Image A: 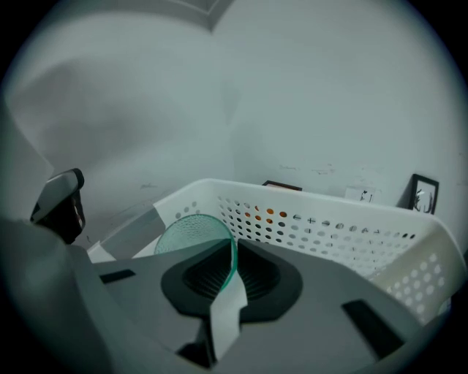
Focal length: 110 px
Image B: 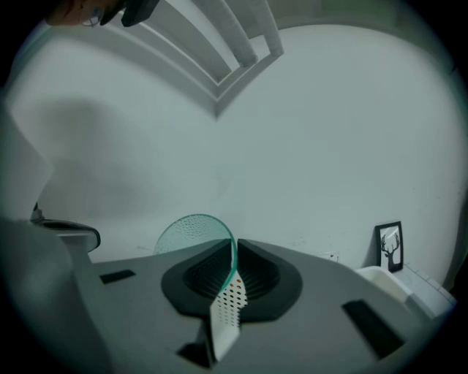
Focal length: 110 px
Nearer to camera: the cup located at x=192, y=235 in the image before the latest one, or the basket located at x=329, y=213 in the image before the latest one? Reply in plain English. The basket is nearer.
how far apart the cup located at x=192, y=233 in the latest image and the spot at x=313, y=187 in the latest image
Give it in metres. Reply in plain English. 0.453 m or so.
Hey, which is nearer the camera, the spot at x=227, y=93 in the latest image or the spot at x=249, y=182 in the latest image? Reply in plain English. The spot at x=249, y=182 in the latest image is nearer.
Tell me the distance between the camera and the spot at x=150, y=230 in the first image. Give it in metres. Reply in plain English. Looks like 0.115 m.
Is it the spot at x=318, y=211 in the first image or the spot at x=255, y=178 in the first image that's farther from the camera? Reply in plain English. the spot at x=255, y=178 in the first image
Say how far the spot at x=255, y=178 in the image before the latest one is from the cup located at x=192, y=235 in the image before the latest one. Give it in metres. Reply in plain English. Roughly 0.435 m.
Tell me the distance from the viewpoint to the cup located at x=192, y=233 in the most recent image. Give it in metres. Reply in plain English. Roughly 0.121 m from the viewpoint.
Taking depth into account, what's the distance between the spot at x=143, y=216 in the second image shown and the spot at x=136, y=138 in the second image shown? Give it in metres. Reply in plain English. ~0.249 m
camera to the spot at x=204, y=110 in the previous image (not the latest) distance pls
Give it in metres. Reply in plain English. Its depth is about 0.376 m.
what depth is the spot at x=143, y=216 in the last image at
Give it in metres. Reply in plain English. About 0.282 m.
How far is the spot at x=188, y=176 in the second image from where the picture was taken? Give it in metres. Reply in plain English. Looks like 0.456 m.
